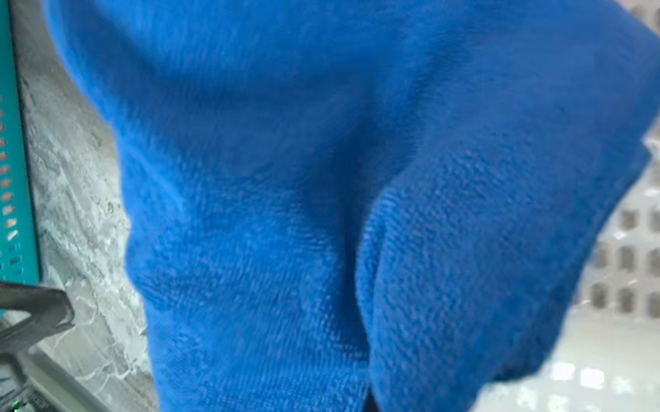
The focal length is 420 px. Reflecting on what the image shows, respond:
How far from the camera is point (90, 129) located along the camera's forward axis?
0.336 meters

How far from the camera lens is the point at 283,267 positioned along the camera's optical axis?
0.116 m

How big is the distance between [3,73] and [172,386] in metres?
0.332

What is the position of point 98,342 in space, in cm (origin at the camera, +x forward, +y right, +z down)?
(40.6, -18.3, 10.0)

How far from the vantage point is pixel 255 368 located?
125mm

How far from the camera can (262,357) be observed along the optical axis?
0.124 meters

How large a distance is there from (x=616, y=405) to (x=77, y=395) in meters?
0.455

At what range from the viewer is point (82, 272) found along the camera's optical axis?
393 millimetres

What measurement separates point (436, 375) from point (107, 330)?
0.375 m

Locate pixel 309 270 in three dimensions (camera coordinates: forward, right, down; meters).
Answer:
(0.112, -0.004, 0.015)

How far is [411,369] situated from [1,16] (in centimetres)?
40.8

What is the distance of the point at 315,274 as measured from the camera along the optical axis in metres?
0.112

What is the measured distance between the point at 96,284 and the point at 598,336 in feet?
1.191

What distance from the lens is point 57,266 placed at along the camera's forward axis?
416 millimetres

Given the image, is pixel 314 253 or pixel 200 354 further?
pixel 200 354

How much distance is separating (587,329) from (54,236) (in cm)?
40.8

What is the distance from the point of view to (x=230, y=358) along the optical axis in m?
0.128

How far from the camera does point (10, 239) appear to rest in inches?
15.78

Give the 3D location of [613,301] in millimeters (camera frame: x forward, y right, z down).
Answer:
(157, 113, 36)
